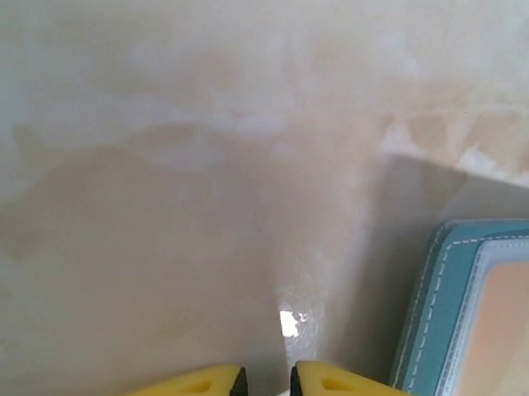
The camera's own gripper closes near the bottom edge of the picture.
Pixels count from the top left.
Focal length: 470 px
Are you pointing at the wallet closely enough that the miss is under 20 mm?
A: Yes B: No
B

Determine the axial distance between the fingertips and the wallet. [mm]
14 mm

